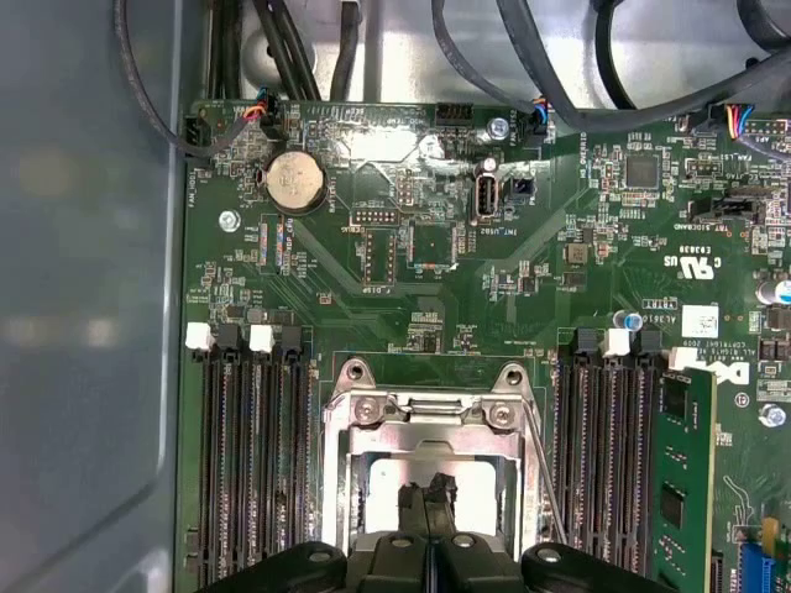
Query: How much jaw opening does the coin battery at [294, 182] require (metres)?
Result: 0.023 metres, roughly.
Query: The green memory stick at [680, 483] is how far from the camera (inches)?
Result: 6.1 inches or so.
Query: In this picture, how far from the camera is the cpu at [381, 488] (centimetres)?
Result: Around 16.5 centimetres.
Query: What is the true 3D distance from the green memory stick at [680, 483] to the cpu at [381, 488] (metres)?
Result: ~0.096 metres
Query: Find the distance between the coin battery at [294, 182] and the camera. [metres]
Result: I'd say 0.169 metres.
